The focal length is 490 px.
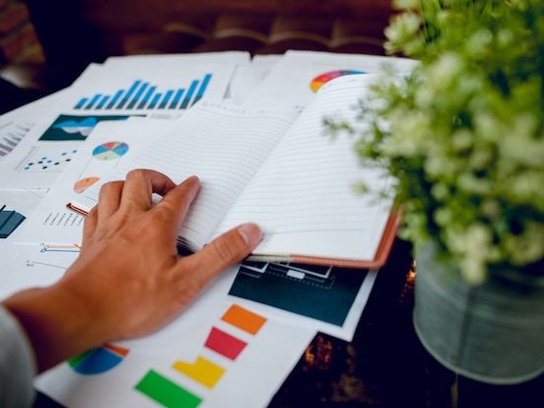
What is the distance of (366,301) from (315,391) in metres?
0.12

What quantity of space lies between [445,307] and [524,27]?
0.86 ft

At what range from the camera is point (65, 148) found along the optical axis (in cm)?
90

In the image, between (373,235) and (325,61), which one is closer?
(373,235)

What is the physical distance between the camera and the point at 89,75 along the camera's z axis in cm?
116

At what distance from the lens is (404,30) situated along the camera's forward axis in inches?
15.0

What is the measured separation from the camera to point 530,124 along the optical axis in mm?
266

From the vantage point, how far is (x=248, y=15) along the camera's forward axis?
1.48 metres

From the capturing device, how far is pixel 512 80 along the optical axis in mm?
355

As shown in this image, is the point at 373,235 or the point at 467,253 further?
the point at 373,235

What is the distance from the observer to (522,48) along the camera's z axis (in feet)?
1.14

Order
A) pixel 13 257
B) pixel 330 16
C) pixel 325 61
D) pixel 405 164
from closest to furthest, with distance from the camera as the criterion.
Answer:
pixel 405 164 → pixel 13 257 → pixel 325 61 → pixel 330 16

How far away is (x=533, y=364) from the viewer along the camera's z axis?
0.45 m

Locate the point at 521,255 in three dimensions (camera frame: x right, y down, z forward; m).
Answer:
(0.16, 0.03, 0.31)

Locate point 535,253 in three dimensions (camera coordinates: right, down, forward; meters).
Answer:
(0.16, 0.03, 0.30)

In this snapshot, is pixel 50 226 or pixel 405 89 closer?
pixel 405 89

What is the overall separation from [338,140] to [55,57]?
1.59m

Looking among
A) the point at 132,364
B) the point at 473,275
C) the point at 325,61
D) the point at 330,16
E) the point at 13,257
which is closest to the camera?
the point at 473,275

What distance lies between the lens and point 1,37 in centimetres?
162

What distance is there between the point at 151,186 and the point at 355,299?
1.03 feet

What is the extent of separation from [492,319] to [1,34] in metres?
1.75

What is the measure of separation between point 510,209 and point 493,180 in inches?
1.0

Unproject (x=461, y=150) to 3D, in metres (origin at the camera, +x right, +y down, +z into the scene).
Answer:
(0.12, -0.03, 0.31)
